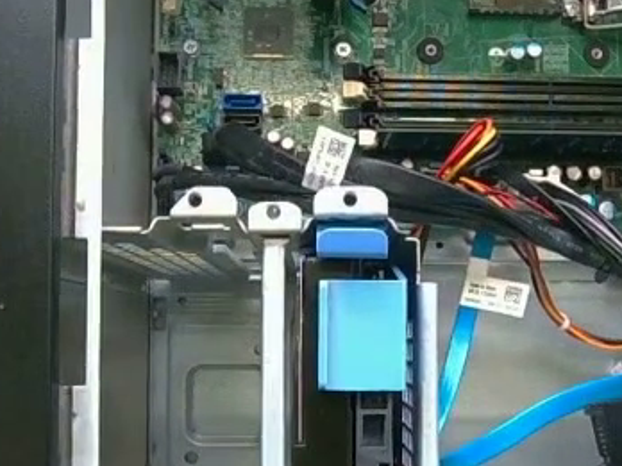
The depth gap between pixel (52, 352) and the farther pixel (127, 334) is 13cm.
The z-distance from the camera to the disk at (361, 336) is 17cm.
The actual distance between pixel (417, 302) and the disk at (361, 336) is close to 2cm.
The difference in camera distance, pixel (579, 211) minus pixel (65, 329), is 10cm.
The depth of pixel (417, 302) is 18cm.
